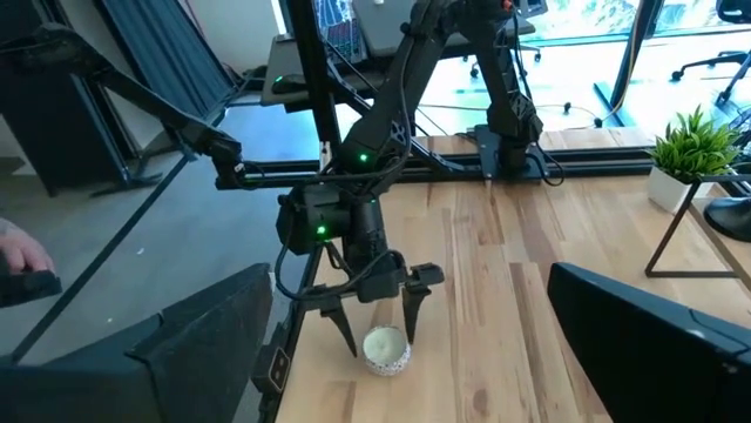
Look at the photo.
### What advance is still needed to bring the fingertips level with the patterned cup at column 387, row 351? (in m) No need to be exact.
Approximately 0.30 meters.

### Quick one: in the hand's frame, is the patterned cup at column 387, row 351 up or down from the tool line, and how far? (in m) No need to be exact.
Down 0.29 meters.

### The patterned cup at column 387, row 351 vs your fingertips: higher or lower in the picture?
Lower.

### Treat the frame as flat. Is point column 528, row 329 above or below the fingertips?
Below.

